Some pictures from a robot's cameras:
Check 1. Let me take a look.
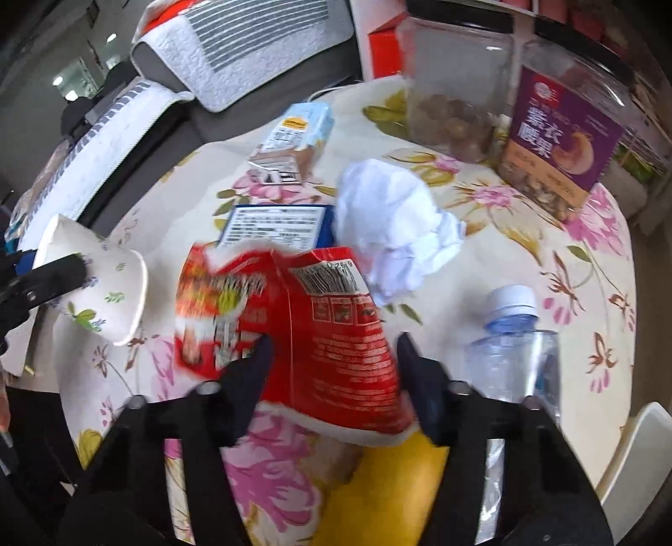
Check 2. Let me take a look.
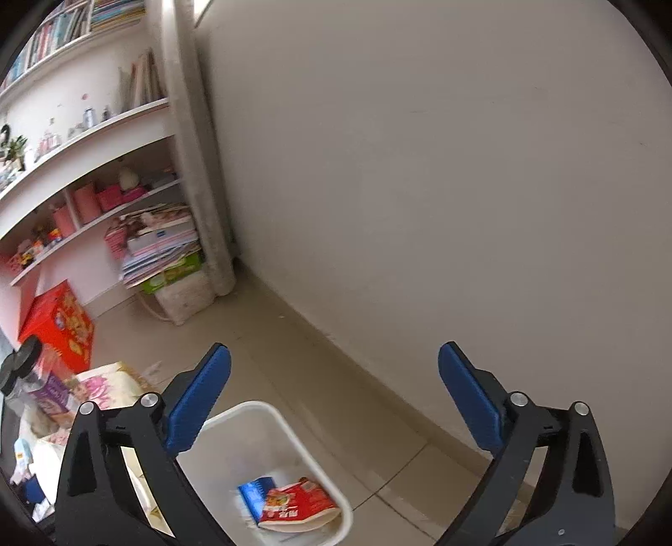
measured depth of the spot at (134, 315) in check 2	86.4 cm.
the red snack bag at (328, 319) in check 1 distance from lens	9.9 cm.
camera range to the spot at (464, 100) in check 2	18.6 cm.
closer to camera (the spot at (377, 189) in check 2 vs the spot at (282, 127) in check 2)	The spot at (377, 189) in check 2.
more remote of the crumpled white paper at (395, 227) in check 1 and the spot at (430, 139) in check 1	The spot at (430, 139) in check 1.
